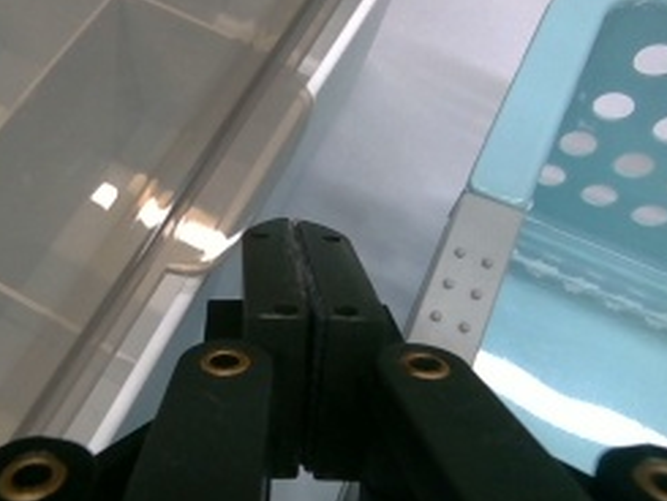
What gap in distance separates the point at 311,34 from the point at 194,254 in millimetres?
58

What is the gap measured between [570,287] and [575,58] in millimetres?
90

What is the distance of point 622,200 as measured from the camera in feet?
0.60

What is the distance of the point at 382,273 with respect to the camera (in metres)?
0.19

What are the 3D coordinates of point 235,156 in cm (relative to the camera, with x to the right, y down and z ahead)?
(-1.8, -1.8, 10.9)

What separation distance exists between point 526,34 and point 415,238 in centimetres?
10.0

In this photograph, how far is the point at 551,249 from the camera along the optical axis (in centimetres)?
19.8

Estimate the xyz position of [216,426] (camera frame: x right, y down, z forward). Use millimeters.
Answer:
(-12, 18, 61)

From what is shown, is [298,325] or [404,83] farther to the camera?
[404,83]

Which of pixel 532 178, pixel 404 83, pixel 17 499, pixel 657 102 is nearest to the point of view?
pixel 17 499

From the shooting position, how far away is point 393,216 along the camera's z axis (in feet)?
0.65

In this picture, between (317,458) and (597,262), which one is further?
(597,262)

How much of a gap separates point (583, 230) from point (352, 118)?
0.269 ft

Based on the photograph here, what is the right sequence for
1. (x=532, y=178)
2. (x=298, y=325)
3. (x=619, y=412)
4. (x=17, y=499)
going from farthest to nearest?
(x=619, y=412) > (x=532, y=178) > (x=298, y=325) > (x=17, y=499)

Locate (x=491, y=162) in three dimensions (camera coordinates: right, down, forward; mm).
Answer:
(27, -16, 110)

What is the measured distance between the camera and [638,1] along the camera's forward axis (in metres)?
0.13

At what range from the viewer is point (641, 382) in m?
0.19

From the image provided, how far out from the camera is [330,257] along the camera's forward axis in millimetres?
94

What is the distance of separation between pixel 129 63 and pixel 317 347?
0.11 metres

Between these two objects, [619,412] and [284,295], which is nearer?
[284,295]

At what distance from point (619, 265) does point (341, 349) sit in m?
0.15

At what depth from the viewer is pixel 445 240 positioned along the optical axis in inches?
4.09

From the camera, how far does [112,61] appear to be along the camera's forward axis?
0.15 meters
